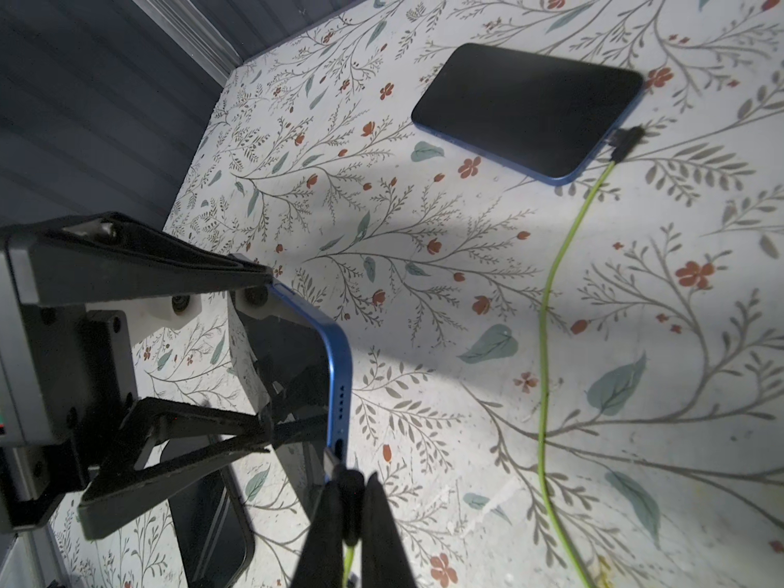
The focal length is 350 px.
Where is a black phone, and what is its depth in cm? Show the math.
Location: (526, 108)
Endpoints: (501, 163), (547, 55)
Size in the image = sqrt((547 - 501)^2 + (163 - 55)^2) = 117 px
True size ≈ 7.8 cm
Distance = focal length * true size / size in the image = 350 * 7.8 / 117 = 23.3 cm
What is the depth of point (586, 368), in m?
0.173
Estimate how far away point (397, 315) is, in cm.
24.9
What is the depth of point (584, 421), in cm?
16.7
